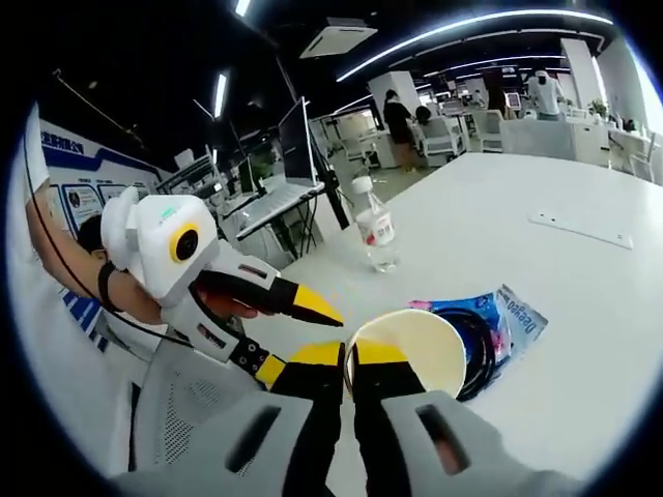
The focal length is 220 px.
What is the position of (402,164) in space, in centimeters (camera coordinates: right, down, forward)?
(103.1, -133.5, 345.6)

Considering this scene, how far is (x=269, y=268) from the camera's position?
0.589 feet

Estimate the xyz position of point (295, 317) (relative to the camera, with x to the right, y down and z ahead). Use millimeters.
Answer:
(-40, 65, 179)

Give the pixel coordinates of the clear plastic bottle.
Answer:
[375,223]

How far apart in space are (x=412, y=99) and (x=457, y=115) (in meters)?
2.302

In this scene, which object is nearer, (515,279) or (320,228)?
(515,279)

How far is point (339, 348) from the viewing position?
8.9 cm

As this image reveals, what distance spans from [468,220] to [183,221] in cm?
51.4

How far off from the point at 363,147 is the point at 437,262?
4.419 metres

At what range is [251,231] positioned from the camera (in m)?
0.501

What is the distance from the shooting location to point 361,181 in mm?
336

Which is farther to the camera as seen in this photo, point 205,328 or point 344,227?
point 344,227

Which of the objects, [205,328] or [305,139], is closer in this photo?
[205,328]

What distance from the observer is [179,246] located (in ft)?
0.348

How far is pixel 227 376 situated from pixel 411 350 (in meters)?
0.287

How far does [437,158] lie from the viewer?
9.451ft

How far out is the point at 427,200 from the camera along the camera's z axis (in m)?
0.607

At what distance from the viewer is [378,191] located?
322.7 cm
